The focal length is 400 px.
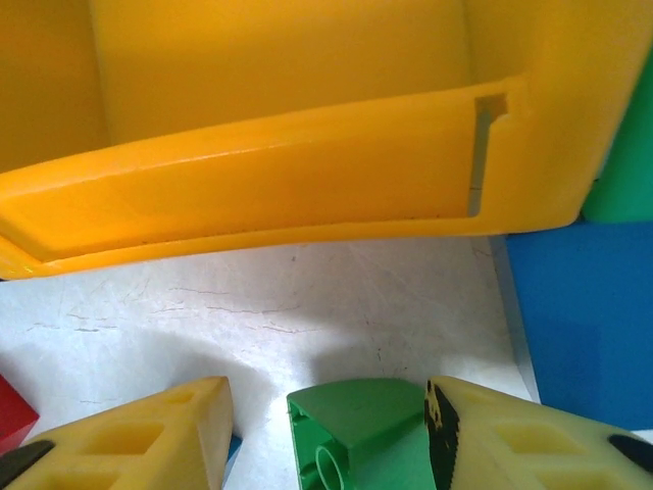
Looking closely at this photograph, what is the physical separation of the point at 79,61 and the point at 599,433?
147 mm

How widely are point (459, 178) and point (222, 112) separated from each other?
0.234 ft

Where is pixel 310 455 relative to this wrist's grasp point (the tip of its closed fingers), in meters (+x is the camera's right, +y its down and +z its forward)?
(-0.004, 0.020, 0.013)

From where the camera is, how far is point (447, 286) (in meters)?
0.105

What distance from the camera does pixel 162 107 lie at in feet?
0.369

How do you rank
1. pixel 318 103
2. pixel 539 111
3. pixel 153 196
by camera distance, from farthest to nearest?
pixel 318 103
pixel 153 196
pixel 539 111

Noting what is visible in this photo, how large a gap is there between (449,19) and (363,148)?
0.177 ft

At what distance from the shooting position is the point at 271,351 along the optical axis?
12.1 centimetres

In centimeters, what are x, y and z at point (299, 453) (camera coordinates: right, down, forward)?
(-0.6, 5.5, 10.6)

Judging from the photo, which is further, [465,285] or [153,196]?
[465,285]

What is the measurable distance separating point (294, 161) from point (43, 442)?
0.196ft

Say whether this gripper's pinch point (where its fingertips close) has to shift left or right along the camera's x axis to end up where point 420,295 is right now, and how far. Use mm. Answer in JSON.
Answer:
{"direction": "right", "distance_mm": 25}

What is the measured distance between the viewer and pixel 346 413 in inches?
3.83

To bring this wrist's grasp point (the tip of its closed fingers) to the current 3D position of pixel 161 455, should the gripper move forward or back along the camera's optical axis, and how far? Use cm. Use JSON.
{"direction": "back", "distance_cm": 3.4}

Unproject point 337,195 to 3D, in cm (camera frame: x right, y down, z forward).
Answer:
(0.3, -0.9, 6.9)

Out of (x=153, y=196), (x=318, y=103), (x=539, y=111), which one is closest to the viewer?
(x=539, y=111)

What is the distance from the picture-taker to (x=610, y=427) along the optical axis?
0.216 feet

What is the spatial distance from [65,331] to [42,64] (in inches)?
3.48

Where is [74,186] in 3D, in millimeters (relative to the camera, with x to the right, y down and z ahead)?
(-44, -11, 71)

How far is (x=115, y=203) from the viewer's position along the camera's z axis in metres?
0.074

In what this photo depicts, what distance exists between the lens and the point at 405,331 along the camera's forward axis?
4.32 inches

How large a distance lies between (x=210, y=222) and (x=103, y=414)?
1.57 inches

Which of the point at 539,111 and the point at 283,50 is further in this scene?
the point at 283,50

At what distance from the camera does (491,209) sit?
2.59 inches

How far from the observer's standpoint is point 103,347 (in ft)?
0.453

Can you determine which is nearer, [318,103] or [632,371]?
[632,371]

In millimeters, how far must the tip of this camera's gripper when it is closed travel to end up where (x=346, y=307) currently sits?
28
